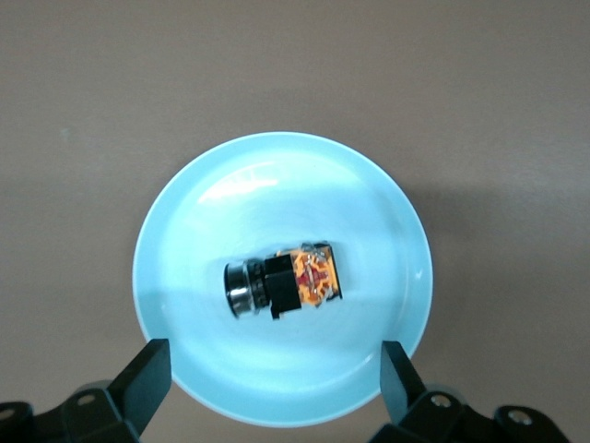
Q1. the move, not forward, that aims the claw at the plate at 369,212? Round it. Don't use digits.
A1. Right by six centimetres, up by six centimetres.

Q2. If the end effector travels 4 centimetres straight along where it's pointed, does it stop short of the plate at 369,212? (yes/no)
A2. Yes.

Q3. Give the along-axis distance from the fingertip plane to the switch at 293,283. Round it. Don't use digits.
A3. Five centimetres.

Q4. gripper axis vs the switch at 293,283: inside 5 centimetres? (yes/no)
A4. Yes.

